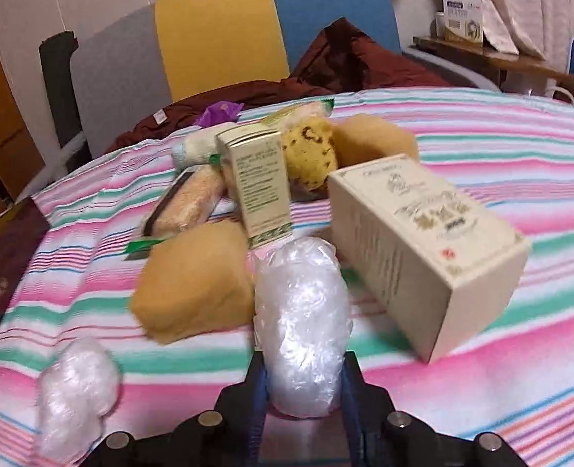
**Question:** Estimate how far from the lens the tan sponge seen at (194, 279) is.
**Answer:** ~14 centimetres

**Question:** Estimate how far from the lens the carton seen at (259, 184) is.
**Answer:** ~18 centimetres

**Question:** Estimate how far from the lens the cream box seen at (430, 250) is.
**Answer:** ~11 centimetres

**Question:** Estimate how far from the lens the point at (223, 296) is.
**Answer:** ~13 centimetres

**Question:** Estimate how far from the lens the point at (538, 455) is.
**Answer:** ~7 centimetres

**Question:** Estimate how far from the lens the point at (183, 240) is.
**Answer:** ~17 centimetres

